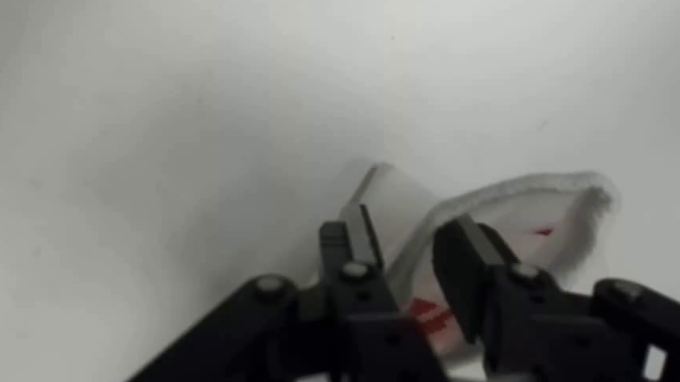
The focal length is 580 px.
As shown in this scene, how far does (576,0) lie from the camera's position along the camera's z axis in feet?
1.041

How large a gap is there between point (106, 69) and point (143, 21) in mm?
34

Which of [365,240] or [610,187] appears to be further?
[610,187]

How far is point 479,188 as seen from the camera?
1.056 feet

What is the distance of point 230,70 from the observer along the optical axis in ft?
1.035

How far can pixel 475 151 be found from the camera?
0.322 metres

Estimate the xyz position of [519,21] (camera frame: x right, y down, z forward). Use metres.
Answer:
(0.095, -0.091, 0.317)

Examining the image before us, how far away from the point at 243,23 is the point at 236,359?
249 millimetres

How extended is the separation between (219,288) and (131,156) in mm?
89

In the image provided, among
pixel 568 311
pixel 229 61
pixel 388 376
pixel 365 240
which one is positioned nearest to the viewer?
pixel 388 376

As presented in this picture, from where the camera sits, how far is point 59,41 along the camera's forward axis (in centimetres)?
31.2

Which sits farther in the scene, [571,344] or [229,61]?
[229,61]

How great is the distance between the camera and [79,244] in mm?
322

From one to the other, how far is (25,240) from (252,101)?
0.153 m

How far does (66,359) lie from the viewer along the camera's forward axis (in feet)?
1.072

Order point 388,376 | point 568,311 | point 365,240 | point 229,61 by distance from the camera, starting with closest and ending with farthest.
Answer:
1. point 388,376
2. point 568,311
3. point 365,240
4. point 229,61

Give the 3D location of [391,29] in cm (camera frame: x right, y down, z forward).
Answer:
(2.8, -8.7, 31.6)

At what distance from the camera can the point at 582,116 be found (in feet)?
1.056

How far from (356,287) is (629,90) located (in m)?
0.259

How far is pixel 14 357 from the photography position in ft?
1.070

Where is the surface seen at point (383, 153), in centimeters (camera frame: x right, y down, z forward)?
(2.3, -2.1, 32.1)

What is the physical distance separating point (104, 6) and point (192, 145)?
0.296 feet
